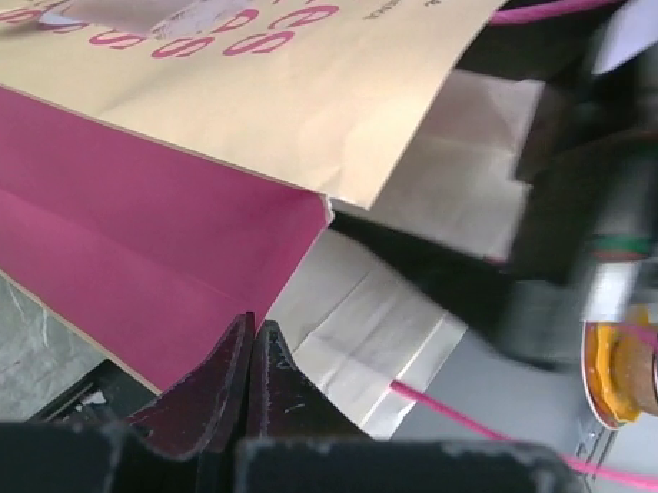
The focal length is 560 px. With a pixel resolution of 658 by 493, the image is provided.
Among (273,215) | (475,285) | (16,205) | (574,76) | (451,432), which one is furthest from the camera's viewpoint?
(451,432)

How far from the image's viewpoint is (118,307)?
0.203 metres

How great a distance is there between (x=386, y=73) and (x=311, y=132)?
0.083ft

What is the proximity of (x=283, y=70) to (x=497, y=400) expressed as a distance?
23.39 inches

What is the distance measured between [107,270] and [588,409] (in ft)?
2.610

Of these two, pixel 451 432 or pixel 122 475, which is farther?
pixel 451 432

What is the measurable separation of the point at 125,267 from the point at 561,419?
0.723 metres

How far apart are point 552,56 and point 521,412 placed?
0.585 meters

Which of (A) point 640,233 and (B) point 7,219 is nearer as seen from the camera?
(A) point 640,233

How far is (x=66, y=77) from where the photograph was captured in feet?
0.530

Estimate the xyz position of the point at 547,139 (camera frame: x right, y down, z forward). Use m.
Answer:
(0.071, -0.035, 0.191)

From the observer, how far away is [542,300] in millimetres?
139

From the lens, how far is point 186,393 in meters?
0.088

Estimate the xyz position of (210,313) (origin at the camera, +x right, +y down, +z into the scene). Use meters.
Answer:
(-0.035, 0.020, 0.166)

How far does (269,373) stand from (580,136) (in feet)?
0.425

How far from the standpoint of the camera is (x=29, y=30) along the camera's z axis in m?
0.201

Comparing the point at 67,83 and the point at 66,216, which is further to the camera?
the point at 66,216

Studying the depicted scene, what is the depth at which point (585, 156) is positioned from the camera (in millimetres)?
152

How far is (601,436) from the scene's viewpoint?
826 mm

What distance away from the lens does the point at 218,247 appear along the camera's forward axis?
0.148m

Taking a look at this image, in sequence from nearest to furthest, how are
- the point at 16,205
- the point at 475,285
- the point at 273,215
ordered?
1. the point at 273,215
2. the point at 475,285
3. the point at 16,205

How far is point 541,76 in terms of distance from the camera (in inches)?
8.29

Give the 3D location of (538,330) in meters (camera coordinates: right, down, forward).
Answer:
(0.050, 0.021, 0.139)
